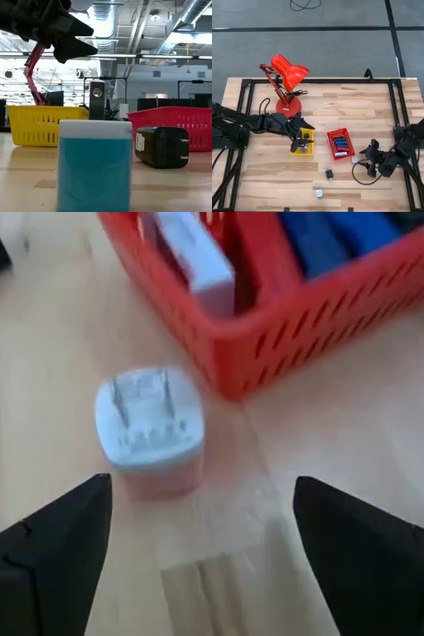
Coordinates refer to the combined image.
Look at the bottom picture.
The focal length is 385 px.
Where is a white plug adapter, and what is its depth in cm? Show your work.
Location: (150, 429)
Edge pixels: (101, 442), (205, 425)
Span in the image = sqrt((205 - 101)**2 + (442 - 425)**2) = 105 px
Physical span ~ 2.9 cm
Depth = focal length * physical span / span in the image = 385 * 2.9 / 105 = 10.6 cm
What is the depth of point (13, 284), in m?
0.188
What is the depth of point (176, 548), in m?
0.123
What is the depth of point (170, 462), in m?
0.102
